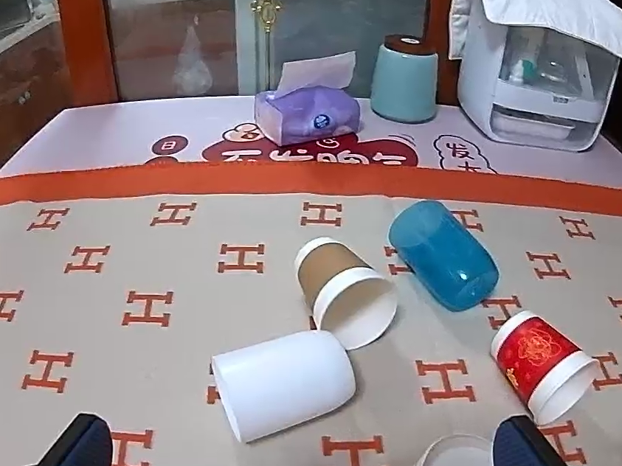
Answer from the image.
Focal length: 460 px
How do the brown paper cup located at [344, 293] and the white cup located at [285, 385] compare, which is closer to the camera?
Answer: the white cup
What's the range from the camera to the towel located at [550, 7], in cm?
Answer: about 50.1 cm
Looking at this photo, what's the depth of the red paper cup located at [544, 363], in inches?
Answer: about 12.1 in
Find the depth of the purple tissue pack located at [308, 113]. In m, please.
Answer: about 0.621 m
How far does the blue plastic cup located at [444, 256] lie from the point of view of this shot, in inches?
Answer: about 15.9 in
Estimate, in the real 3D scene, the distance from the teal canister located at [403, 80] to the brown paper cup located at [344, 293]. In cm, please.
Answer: about 47.3 cm
